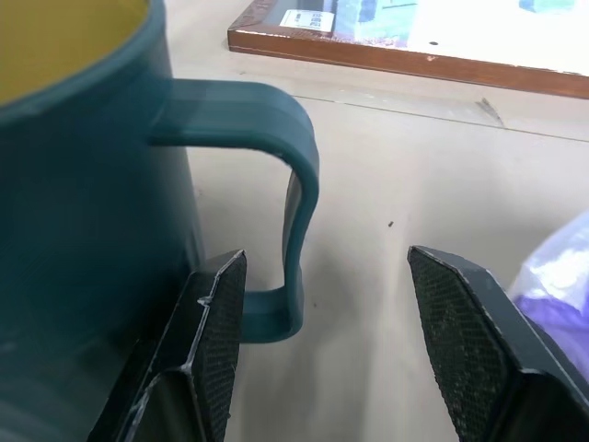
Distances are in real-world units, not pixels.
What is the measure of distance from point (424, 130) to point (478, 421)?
7.18 inches

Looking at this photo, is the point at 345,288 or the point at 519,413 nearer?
the point at 519,413

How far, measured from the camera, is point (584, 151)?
21.5 cm

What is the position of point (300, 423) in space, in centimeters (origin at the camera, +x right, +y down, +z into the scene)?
(0.3, 5.8, 10.3)

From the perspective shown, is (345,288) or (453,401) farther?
(345,288)

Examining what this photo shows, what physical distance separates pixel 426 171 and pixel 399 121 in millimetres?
48

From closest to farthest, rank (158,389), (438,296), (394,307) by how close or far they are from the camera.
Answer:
1. (158,389)
2. (438,296)
3. (394,307)

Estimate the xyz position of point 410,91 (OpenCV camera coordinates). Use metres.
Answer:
(0.083, -0.089, 0.248)

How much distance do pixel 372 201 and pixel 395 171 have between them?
2.8 centimetres

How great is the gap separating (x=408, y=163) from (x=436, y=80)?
0.110m

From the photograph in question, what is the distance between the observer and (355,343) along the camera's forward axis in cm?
12.1

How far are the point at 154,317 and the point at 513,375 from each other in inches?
2.46

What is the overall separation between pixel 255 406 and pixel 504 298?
0.243 ft

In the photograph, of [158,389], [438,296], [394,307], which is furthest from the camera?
[394,307]

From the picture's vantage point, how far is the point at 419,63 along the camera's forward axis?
0.257 meters

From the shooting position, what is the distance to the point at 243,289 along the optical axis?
91 mm

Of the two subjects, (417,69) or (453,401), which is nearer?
(453,401)

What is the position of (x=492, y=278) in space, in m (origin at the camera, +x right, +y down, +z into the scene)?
(0.041, 0.012, 0.073)

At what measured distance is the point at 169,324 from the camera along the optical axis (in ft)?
0.211

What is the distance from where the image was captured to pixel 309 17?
0.892 feet

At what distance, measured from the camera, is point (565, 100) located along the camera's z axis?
257 mm

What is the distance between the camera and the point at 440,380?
0.082m

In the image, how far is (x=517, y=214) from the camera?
6.75 inches
